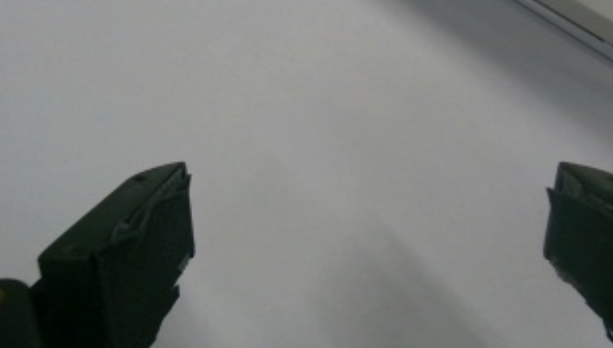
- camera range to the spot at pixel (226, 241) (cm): 15.3
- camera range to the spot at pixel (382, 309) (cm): 13.8
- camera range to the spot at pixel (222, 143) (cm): 17.2
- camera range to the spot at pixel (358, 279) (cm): 14.4
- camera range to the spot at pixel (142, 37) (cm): 20.3
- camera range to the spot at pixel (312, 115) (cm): 17.7
